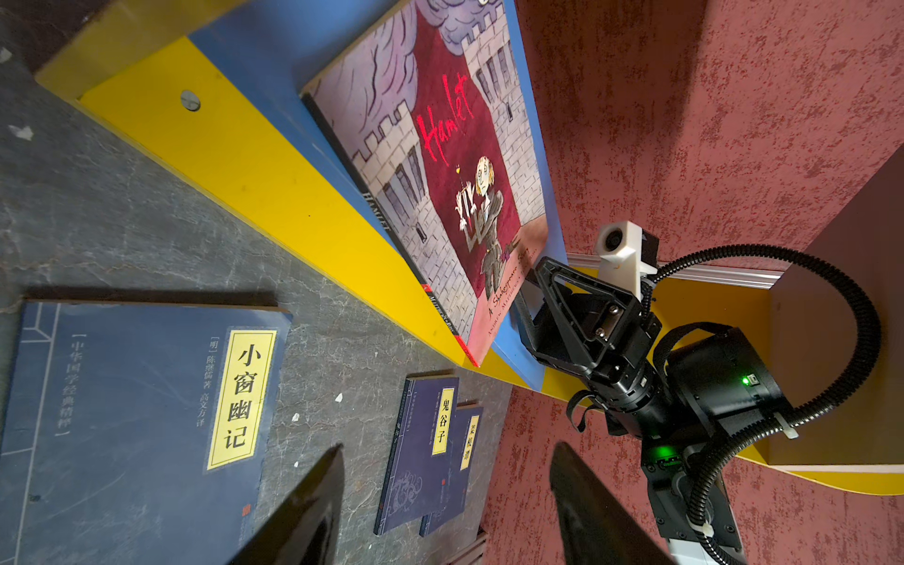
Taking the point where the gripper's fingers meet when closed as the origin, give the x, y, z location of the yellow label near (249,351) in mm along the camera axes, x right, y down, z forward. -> [-144, -3, 138]
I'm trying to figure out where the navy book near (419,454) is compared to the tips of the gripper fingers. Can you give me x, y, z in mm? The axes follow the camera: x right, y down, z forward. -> [-41, 181, 362]
